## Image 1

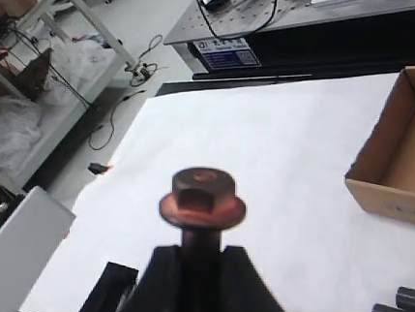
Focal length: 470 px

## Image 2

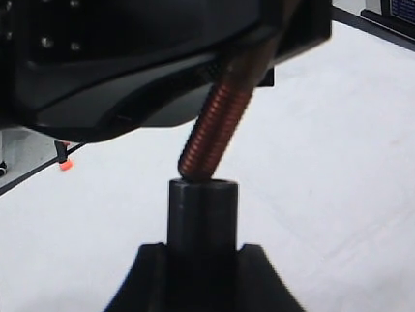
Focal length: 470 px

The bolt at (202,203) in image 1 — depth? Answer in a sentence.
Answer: The bolt at (202,203) in image 1 sits 0.10 m from the camera.
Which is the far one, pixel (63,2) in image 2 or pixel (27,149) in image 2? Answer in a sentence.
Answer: Of pixel (63,2) in image 2 and pixel (27,149) in image 2, the one farther from the camera is pixel (27,149) in image 2.
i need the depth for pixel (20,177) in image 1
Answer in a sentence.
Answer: The picture puts pixel (20,177) in image 1 at a depth of 2.24 m.
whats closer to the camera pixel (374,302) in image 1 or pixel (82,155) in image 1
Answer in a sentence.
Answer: When pixel (374,302) in image 1 and pixel (82,155) in image 1 are compared by distance to the camera, the closer is pixel (374,302) in image 1.
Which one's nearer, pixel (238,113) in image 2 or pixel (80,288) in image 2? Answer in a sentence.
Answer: In the depth comparison of pixel (238,113) in image 2 and pixel (80,288) in image 2, the closer one is pixel (238,113) in image 2.
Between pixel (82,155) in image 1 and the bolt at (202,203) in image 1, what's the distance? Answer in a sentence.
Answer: A straight line from pixel (82,155) in image 1 to the bolt at (202,203) in image 1 would be 2.25 m long.
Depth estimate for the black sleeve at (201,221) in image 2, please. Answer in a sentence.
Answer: The scene depth at the black sleeve at (201,221) in image 2 is 0.11 m.
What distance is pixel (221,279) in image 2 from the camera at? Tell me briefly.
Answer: The depth of pixel (221,279) in image 2 is 0.11 m.
